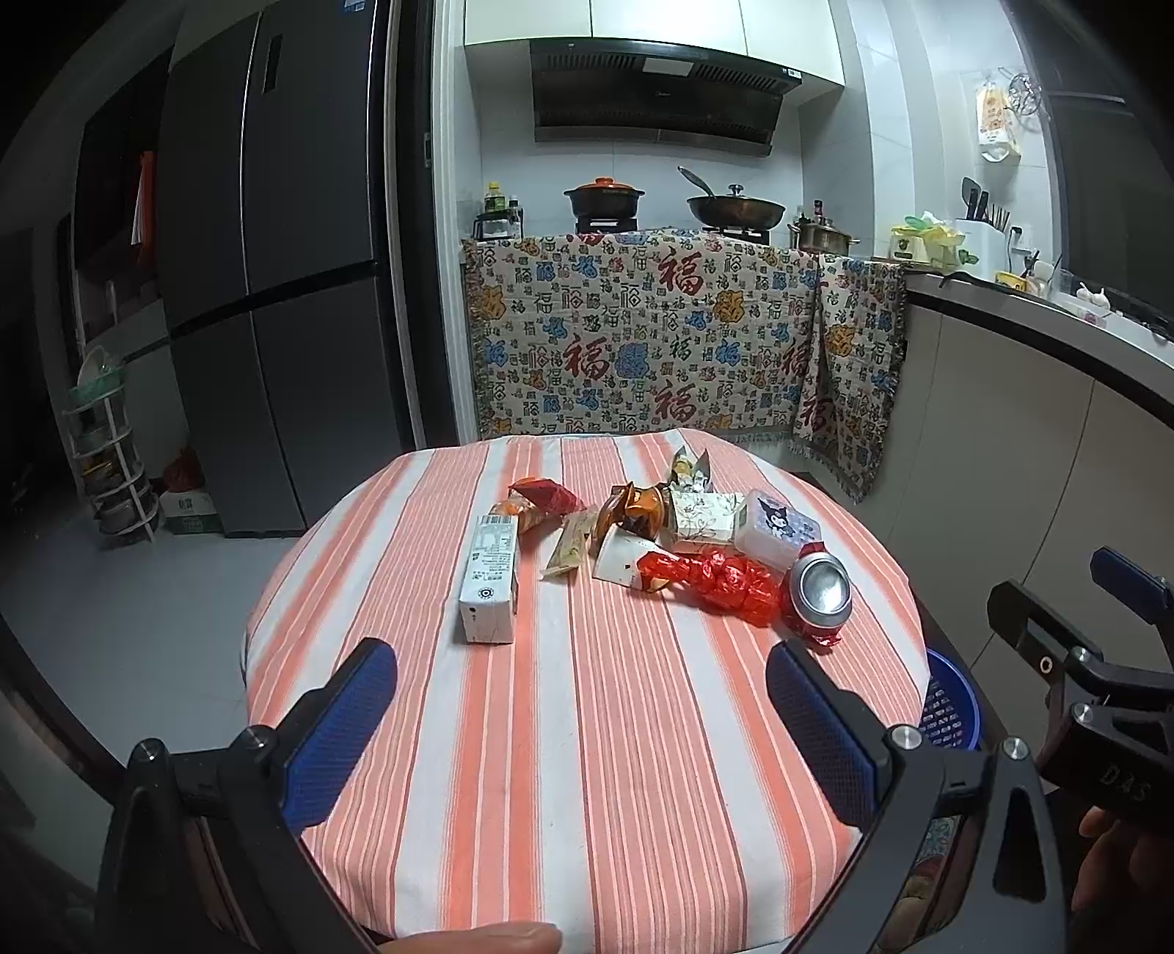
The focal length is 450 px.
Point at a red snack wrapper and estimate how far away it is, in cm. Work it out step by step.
Position in the image: (727, 581)
Opposite edges: (703, 600), (721, 550)
Apparent size = sqrt((721 - 703)^2 + (600 - 550)^2) = 53 px
Physical size ≈ 4.4 cm
Depth = focal length * physical size / apparent size = 450 * 4.4 / 53 = 37.4 cm
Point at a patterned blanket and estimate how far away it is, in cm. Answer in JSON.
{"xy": [629, 332], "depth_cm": 106.5}
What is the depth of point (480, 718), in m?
0.269
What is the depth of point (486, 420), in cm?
117.8
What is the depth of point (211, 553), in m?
1.268
